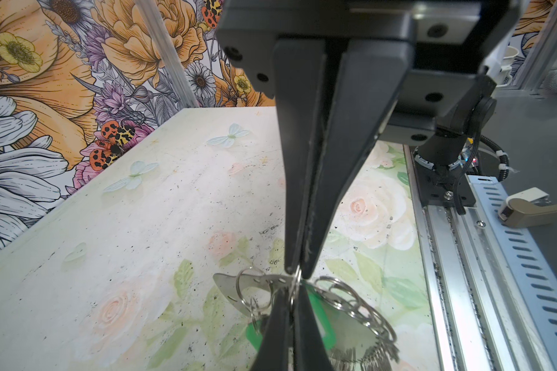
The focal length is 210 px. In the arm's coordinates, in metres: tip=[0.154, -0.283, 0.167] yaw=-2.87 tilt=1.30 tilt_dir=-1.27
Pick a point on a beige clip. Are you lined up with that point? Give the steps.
Beige clip: pixel (532, 210)
Where the gripper would land, going straight down: (316, 367)
Offset right in the picture ~ 0.287 m
Offset up in the picture ~ 0.134 m
Picture right, in the arm's axes = (cos(yaw), sin(yaw)) = (cos(-2.87), sin(-2.87)) = (-0.963, -0.268)
Picture up, in the arm's axes = (-sin(yaw), cos(yaw)) = (0.268, -0.963)
Move = offset right * picture right + offset up * picture up = 0.287 * (-0.963, -0.268) + 0.134 * (0.268, -0.963) = (-0.240, -0.206) m
Goal = tip + move = (0.154, -0.283) + (-0.240, -0.206) = (-0.086, -0.489) m
Distance to move = sqrt((-0.240)**2 + (-0.206)**2) = 0.316 m
Lined up (within 0.02 m)? 0.316 >= 0.02, so no
